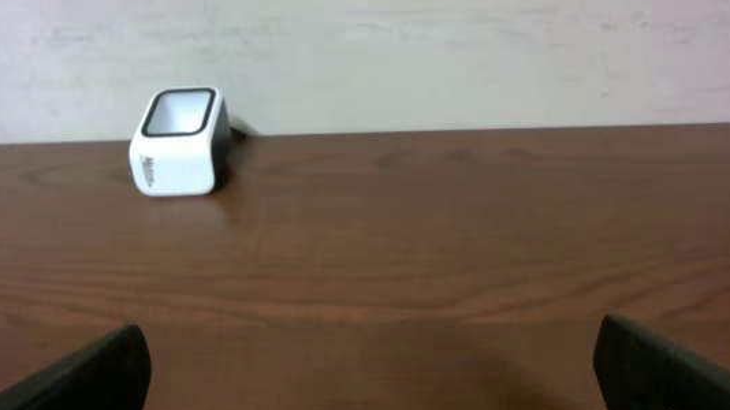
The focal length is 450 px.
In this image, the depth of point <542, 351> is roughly 11.6 inches.
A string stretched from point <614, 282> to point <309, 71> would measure 16.2 inches.
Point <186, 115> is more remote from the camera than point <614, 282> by 5.4 inches.
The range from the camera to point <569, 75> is 22.1 inches.
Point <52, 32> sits 21.3 inches from the camera.
